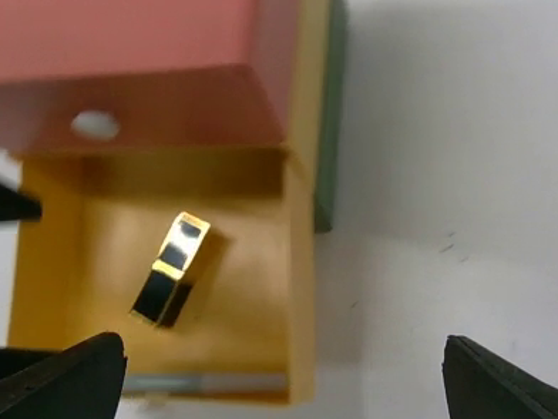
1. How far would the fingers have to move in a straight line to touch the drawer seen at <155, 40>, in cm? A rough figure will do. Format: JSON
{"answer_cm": 17}
